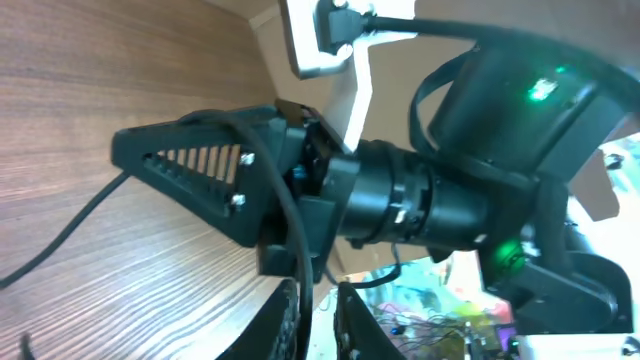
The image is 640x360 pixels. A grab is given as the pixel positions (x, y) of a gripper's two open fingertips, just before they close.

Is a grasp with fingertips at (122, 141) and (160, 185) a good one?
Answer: No

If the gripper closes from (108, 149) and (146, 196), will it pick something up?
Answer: No

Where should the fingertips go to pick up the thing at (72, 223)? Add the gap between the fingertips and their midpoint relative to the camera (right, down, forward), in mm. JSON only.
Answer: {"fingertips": [[111, 167], [121, 202]], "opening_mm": 33, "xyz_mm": [-183, 3, 289]}

